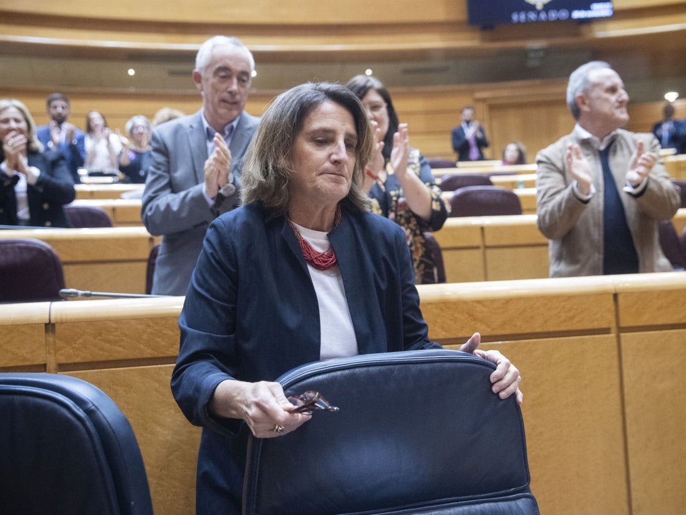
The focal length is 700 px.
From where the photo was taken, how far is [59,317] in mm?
1245

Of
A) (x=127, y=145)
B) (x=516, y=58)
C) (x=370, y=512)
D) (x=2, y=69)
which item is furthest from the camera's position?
(x=516, y=58)

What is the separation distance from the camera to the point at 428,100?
9.60 metres

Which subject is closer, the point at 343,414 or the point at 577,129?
the point at 343,414

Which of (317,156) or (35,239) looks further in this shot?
(35,239)

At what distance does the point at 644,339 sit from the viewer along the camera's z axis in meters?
1.42

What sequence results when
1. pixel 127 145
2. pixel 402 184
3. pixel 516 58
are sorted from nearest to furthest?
1. pixel 402 184
2. pixel 127 145
3. pixel 516 58

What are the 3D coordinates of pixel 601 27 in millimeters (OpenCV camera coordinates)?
(3324, -2961, 8980)

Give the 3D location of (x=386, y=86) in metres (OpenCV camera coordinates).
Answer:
(0.59, -2.32, 9.44)

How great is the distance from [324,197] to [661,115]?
10.4 metres

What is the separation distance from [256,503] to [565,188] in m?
1.67

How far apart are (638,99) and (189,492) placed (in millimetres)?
10840

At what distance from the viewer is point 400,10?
8792mm

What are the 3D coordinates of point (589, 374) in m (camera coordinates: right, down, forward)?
(0.49, 0.24, 1.40)

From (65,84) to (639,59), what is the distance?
7.75 m

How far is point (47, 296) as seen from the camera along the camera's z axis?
209 centimetres

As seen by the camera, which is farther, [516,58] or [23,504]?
[516,58]

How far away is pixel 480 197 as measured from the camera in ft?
11.6

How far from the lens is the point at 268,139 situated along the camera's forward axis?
45.6 inches

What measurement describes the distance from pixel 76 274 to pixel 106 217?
909 millimetres

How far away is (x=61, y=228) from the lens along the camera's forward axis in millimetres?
2844

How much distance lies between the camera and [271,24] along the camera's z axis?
851cm

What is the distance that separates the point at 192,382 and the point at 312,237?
32 centimetres
